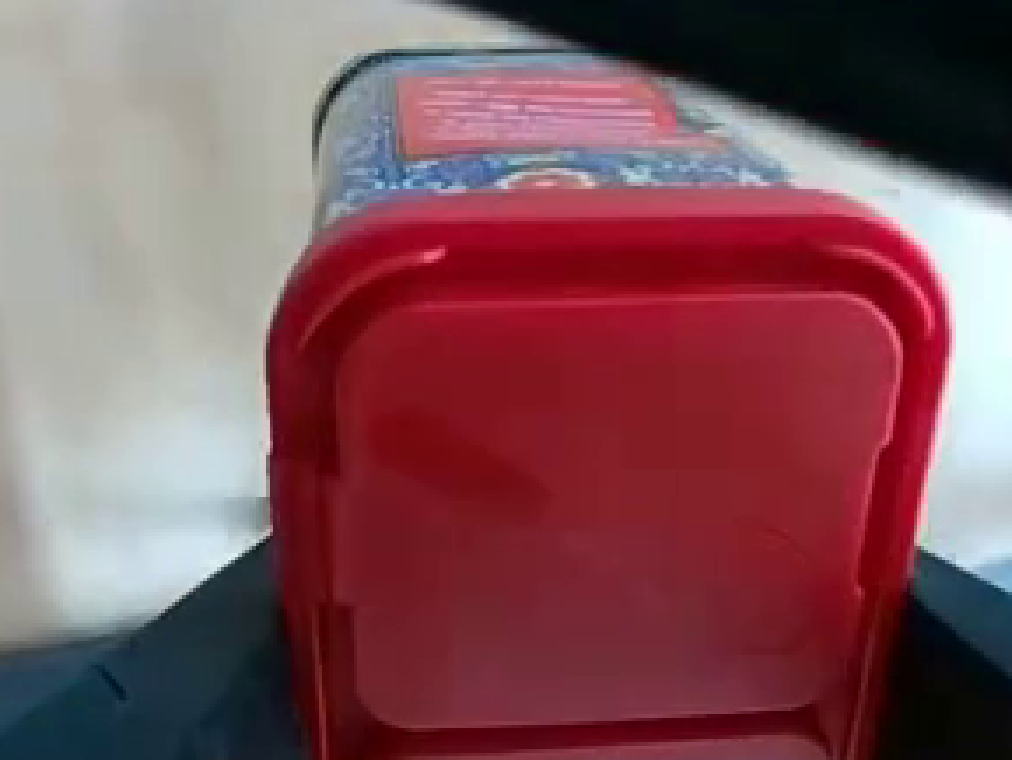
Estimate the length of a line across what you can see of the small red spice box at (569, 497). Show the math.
Actual size ≈ 4.6 cm
Edges: (271, 497), (922, 497)
Size in the image = 922 - 271 = 651 px
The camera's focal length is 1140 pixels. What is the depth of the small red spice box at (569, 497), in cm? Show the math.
Distance = focal length · actual size / size in the image = 1140 · 4.6 / 651 = 8.1 cm
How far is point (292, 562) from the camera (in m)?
0.080
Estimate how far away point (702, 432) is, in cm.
7.8
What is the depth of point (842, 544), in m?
0.082
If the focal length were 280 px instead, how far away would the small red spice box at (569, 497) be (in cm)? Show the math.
Distance = focal length · actual size / size in the image = 280 · 4.6 / 651 = 2.0 cm
